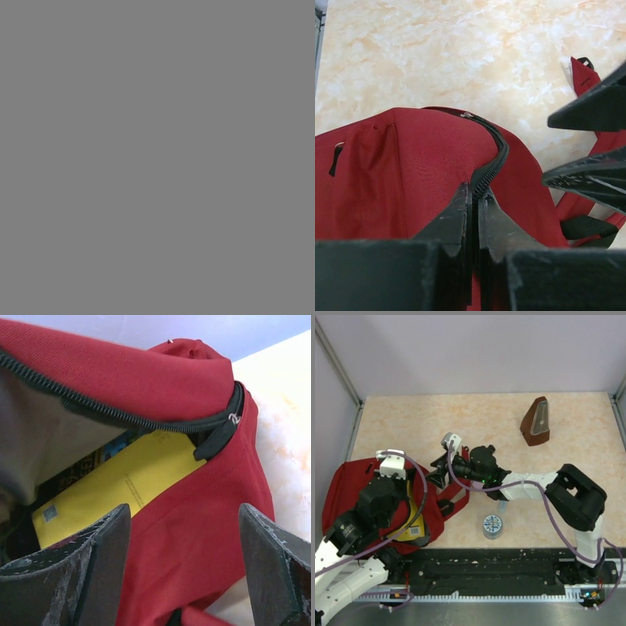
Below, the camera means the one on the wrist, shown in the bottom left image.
Q: distance gripper fingertips→the red fabric at x=190, y=379 (mm)? Roughly is fine.
A: 84
